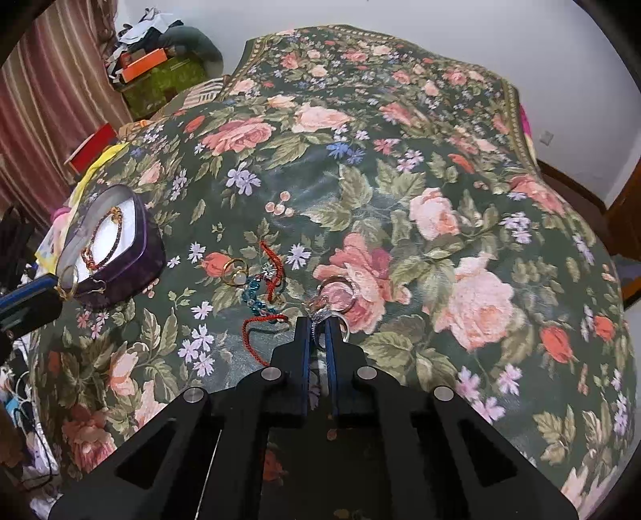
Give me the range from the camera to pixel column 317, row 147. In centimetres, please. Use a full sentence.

In camera coordinates, pixel column 317, row 147 has a depth of 15.6 cm.

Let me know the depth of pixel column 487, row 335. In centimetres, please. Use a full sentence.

From the look of it, pixel column 487, row 335 is 8.4 cm from the camera.

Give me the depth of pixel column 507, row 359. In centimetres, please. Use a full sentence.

The depth of pixel column 507, row 359 is 7.1 cm.

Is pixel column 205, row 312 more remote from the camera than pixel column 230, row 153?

no

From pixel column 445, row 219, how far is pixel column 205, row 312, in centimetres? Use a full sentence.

Measured in 3D, the distance from pixel column 445, row 219 to pixel column 205, row 312 is 15.1 cm.

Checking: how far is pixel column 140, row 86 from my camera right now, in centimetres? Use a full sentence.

The camera sees pixel column 140, row 86 at a depth of 89.3 cm.

